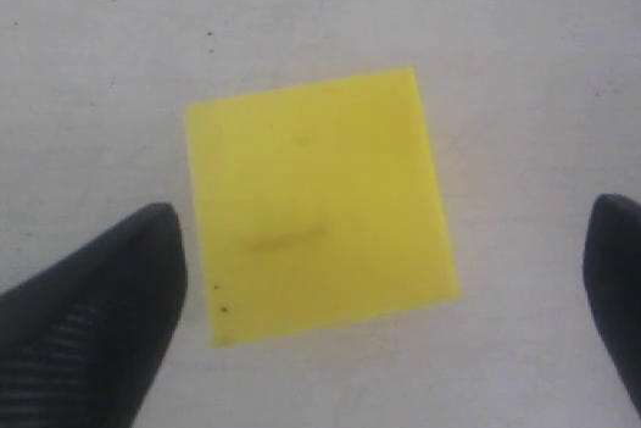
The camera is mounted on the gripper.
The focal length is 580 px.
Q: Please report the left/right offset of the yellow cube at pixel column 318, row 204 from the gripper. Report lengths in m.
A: Left by 0.015 m.
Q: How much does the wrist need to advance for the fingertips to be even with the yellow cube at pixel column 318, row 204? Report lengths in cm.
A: Around 3.1 cm.
